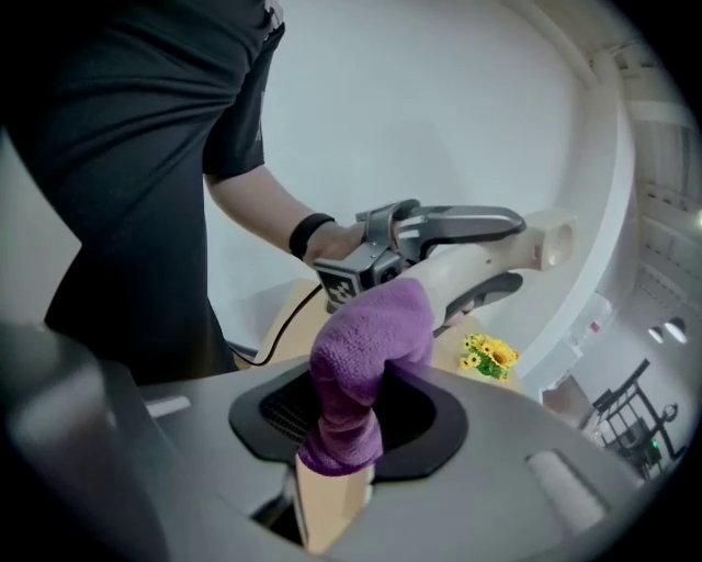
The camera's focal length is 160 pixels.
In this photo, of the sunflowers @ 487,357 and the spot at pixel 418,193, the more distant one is the spot at pixel 418,193.
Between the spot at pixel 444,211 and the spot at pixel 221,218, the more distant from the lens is the spot at pixel 221,218.
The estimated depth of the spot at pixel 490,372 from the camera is 379 millimetres.
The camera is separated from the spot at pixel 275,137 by 469 millimetres.
